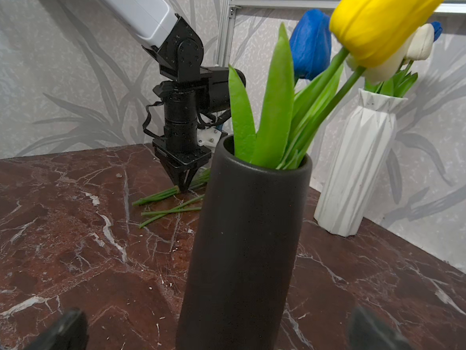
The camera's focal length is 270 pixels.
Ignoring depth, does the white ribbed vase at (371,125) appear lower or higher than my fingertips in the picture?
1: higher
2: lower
1

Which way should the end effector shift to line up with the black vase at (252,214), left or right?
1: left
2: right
2

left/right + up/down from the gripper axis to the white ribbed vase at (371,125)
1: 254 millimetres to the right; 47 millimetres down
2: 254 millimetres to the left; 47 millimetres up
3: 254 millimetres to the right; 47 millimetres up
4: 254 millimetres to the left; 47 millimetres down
1

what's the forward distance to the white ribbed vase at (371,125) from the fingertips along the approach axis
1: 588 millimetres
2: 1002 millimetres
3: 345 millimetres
3

